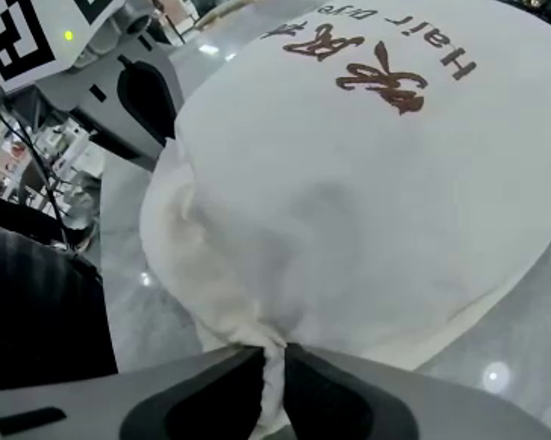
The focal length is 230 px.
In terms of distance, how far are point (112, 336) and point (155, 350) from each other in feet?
0.177

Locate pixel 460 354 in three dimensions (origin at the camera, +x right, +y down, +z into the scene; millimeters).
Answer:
(80, 57, 73)

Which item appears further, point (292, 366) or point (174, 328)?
point (174, 328)

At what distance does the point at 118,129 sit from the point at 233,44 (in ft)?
0.991

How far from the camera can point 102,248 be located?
0.203 m

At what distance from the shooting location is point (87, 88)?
0.111 meters

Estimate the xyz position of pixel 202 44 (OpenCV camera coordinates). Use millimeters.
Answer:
(-155, -376, 415)

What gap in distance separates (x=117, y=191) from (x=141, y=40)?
16.8 cm

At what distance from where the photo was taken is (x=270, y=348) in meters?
0.101

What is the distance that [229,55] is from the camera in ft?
1.016

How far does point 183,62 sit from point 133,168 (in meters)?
0.288

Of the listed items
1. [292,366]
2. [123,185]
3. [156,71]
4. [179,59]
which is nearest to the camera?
[292,366]

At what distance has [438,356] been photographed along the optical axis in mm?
92

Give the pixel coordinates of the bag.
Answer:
(385,176)

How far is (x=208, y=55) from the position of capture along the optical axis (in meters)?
0.352

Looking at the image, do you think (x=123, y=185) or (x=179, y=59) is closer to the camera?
(x=123, y=185)

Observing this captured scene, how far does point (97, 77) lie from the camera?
0.116 m

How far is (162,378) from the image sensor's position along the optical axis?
6.3 centimetres
